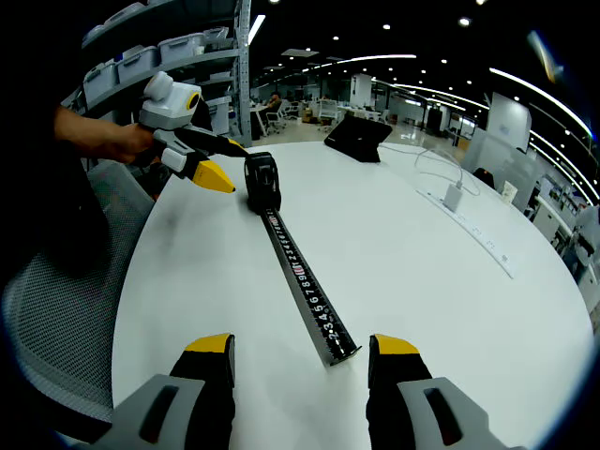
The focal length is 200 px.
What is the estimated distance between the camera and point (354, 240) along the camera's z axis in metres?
0.264

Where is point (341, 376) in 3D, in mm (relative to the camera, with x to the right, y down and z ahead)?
(32, 115, 134)

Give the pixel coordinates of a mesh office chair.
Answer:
(56, 309)

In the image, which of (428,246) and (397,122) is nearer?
(428,246)

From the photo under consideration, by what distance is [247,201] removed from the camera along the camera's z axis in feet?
1.110

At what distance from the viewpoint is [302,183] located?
0.392m

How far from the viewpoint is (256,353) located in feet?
0.486

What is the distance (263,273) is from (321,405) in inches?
5.90

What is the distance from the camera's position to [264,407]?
11.2 centimetres

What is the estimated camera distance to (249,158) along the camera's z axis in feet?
0.898

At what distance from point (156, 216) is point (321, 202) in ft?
1.050

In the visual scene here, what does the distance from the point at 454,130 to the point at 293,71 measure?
196.31 inches

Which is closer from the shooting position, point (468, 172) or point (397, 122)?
point (468, 172)

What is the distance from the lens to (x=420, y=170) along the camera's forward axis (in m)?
0.531

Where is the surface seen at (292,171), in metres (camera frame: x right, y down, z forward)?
(-0.023, -0.156, 0.442)

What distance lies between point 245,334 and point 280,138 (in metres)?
3.813

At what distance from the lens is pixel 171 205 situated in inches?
13.29
